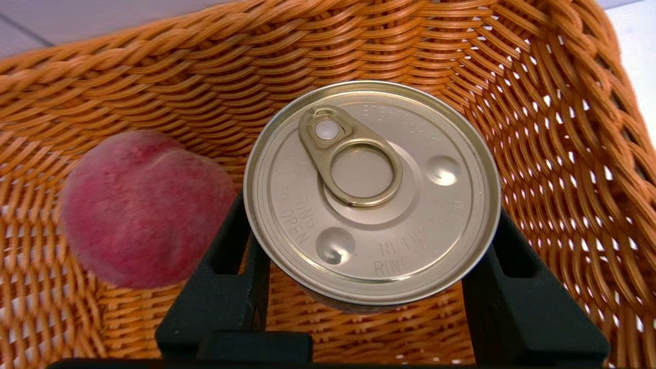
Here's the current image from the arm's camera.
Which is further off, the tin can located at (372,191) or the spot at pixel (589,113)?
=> The spot at pixel (589,113)
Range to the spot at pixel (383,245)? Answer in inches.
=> Roughly 3.2 in
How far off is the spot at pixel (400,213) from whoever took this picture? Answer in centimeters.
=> Roughly 8.5 cm
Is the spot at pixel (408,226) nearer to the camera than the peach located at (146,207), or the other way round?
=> The spot at pixel (408,226)
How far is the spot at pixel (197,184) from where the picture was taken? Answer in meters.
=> Roughly 0.147 m
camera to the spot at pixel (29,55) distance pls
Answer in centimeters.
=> Roughly 13.3 cm
